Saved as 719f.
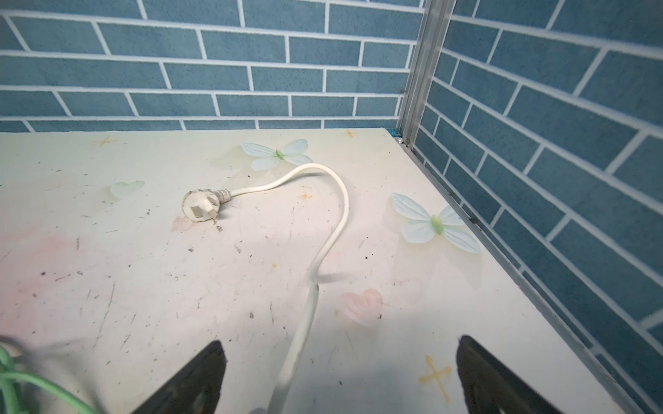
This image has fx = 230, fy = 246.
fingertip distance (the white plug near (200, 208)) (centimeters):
20.8
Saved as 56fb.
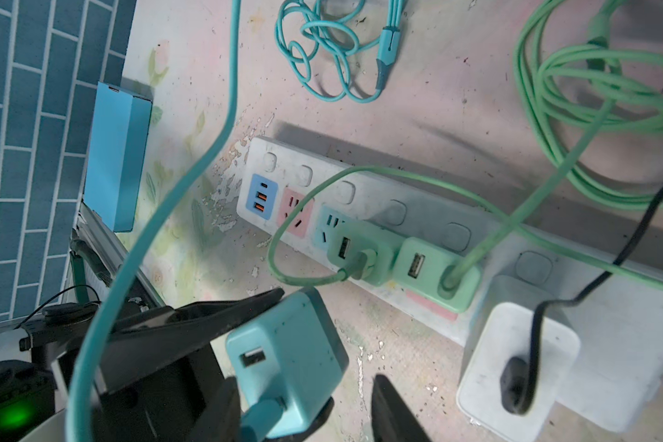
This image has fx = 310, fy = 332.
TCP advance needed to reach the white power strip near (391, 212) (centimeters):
13.6
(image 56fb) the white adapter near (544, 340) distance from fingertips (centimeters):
10.6
